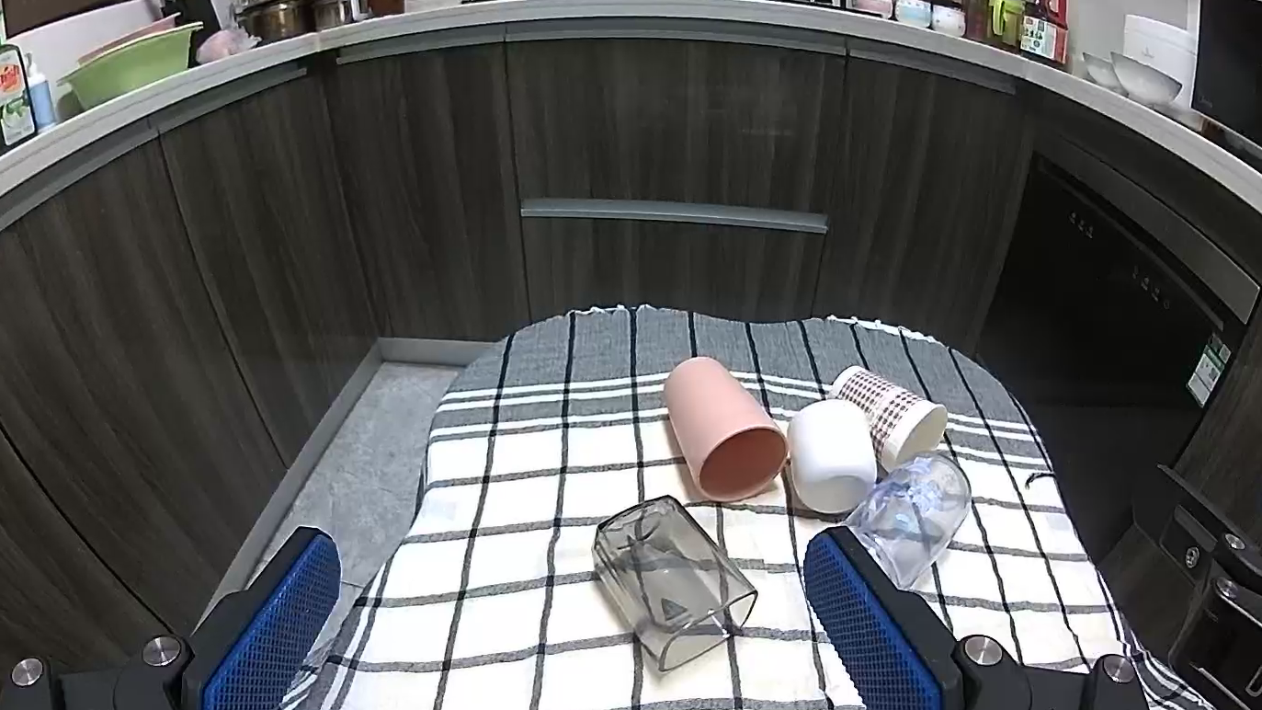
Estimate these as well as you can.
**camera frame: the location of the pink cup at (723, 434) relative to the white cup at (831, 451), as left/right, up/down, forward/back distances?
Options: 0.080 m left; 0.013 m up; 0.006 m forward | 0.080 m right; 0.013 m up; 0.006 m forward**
0.080 m left; 0.013 m up; 0.006 m forward

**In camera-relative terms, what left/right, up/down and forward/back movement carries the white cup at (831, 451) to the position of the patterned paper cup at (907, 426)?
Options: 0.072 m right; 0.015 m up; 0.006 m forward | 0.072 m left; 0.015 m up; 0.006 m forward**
0.072 m right; 0.015 m up; 0.006 m forward

